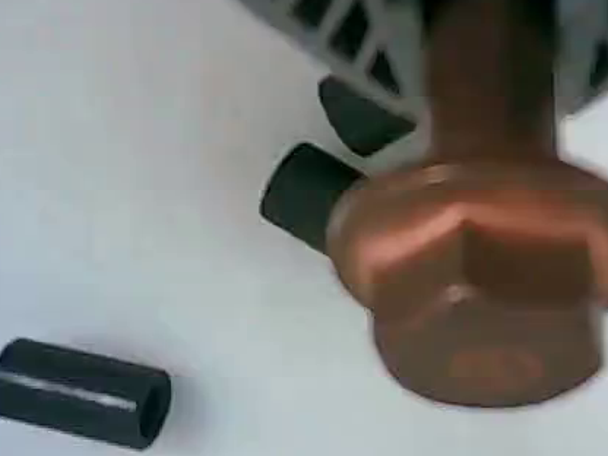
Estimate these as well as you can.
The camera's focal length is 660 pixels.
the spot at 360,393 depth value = 27 cm
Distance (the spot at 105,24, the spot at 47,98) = 4 cm
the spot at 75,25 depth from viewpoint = 26 cm
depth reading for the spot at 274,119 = 28 cm
